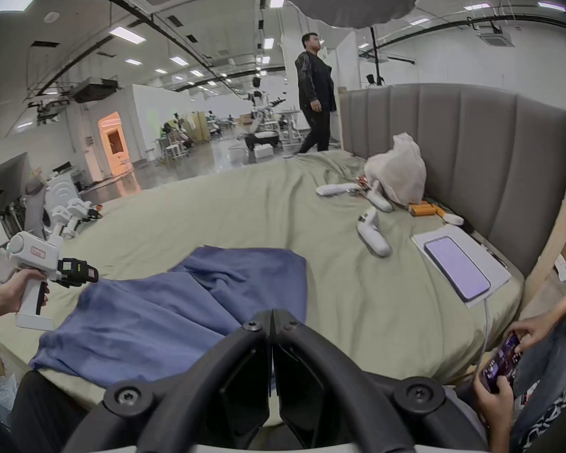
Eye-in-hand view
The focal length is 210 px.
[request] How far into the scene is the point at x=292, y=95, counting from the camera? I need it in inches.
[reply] 200.2 inches.
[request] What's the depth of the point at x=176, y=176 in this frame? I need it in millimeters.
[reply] 3445 millimeters.
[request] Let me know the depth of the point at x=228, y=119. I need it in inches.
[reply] 255.8 inches.
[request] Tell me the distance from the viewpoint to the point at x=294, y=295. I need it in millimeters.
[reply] 328 millimeters.
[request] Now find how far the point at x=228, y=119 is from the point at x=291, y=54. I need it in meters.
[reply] 3.161 meters.
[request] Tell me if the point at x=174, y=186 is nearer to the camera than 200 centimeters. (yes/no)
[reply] Yes.
